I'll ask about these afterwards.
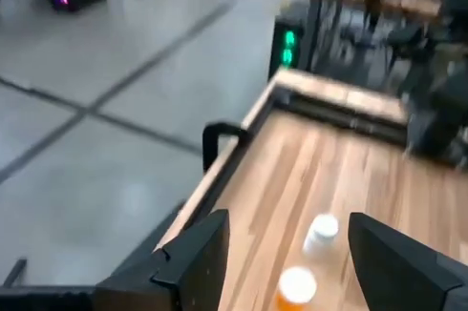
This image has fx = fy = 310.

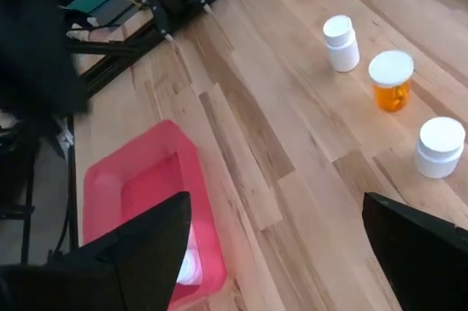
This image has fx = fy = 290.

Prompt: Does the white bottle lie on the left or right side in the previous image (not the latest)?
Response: right

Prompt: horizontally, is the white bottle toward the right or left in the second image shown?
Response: right

